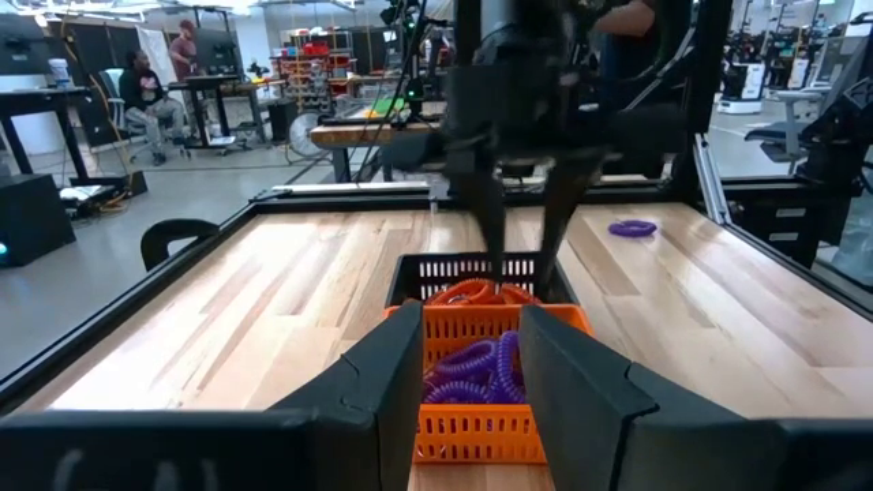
The lateral shift required before the jaws line up with the black bin at (428, 273) is 2.3 centimetres left.
Straight-line range from the fingertips to the orange bin at (478, 434): 18.5 centimetres.
The camera is separated from the black bin at (428, 273) by 46.4 centimetres.
